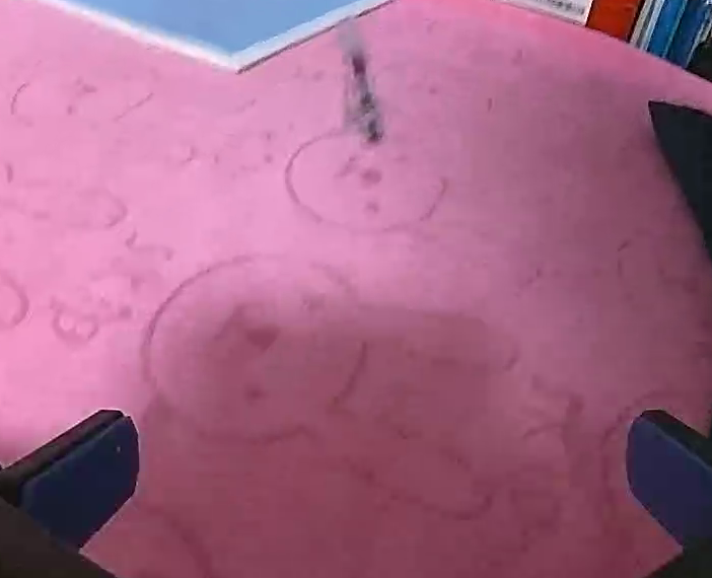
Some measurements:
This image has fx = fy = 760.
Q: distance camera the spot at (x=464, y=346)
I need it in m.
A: 0.224 m.
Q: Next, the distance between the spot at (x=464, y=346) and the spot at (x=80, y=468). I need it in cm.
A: 13.3 cm.
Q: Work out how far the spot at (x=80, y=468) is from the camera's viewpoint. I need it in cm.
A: 11.6 cm.
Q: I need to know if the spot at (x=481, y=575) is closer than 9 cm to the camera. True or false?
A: False.
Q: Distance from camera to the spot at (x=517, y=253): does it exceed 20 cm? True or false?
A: True.
